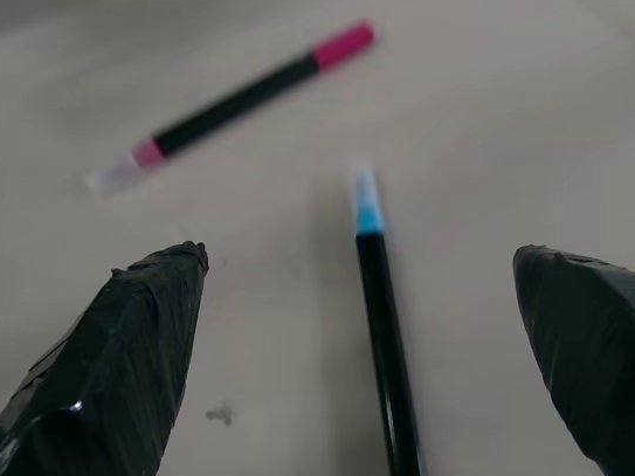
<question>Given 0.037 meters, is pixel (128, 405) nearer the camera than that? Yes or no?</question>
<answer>No.</answer>
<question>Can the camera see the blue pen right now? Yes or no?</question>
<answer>Yes.</answer>
